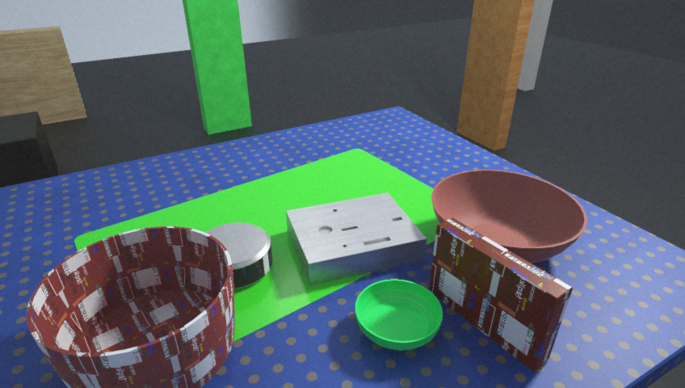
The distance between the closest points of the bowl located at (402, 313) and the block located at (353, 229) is 4.4 cm.
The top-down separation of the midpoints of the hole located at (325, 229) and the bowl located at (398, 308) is 14.1 cm.
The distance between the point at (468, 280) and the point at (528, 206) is 21.0 cm.
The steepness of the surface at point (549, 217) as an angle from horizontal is 51 degrees.
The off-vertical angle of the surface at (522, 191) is 27 degrees.
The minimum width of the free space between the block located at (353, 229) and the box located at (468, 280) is 4.2 cm.
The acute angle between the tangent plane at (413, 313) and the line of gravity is 90 degrees.
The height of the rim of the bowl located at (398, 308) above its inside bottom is 2.0 cm.
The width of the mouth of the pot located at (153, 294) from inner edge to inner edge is 15.4 cm.
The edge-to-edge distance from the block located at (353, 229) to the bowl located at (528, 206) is 2.3 cm.
